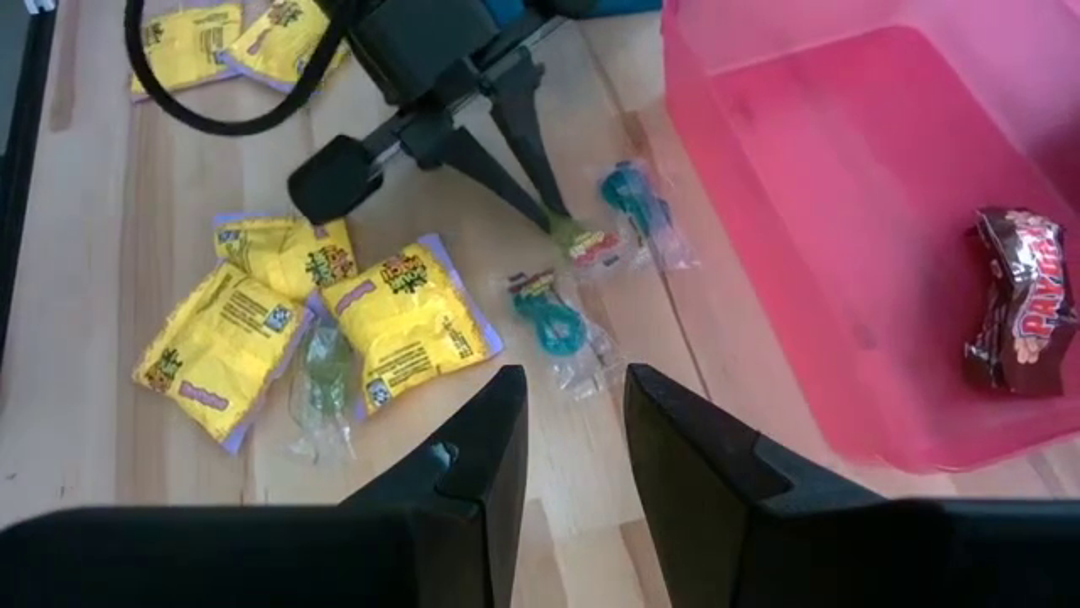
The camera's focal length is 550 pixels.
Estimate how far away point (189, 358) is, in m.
0.275
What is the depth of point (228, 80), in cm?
37.3
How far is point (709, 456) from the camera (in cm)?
7.1
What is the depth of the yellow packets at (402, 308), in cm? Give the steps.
Physical size: about 6.7 cm
Edges: (381, 262), (434, 377)
Size in pixels = sqrt((434 - 381)^2 + (377 - 262)^2) = 127 px
Distance from the camera = focal length * physical size / size in pixels = 550 * 6.7 / 127 = 29.0 cm
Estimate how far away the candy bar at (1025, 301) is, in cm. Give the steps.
Physical size: about 8.5 cm
Edges: (1017, 394), (1033, 213)
Size in pixels = sqrt((1033 - 1017)^2 + (394 - 213)^2) = 182 px
Distance from the camera = focal length * physical size / size in pixels = 550 * 8.5 / 182 = 25.7 cm
